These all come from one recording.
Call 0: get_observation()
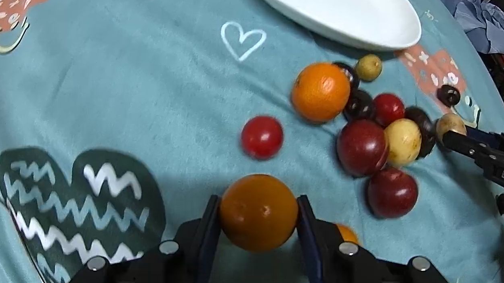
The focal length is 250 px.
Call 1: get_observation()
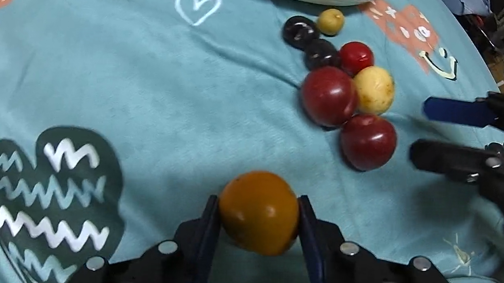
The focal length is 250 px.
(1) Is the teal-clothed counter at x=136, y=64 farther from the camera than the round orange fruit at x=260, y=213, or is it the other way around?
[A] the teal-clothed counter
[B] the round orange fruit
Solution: A
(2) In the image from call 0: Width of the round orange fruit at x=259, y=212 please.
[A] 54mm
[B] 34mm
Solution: B
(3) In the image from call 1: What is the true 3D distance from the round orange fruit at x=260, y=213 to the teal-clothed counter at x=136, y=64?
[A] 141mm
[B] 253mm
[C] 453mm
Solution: A
